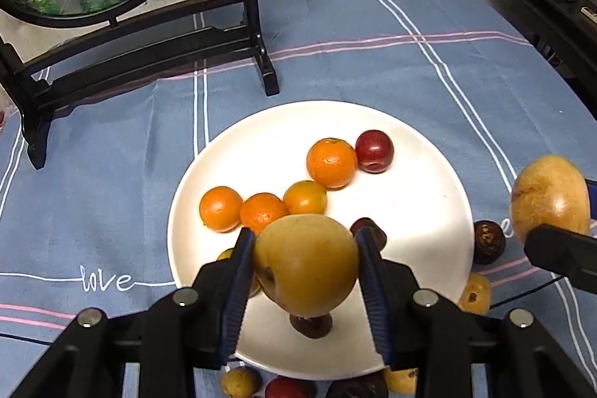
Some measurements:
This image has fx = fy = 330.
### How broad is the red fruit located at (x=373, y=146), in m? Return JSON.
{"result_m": 0.035}

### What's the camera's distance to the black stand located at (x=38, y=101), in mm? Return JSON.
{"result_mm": 347}

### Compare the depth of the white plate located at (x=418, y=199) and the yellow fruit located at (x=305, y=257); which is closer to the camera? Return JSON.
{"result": "yellow fruit"}

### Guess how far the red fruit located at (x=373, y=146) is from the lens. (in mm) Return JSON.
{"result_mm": 290}

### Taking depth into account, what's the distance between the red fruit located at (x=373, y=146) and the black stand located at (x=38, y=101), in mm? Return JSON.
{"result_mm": 446}

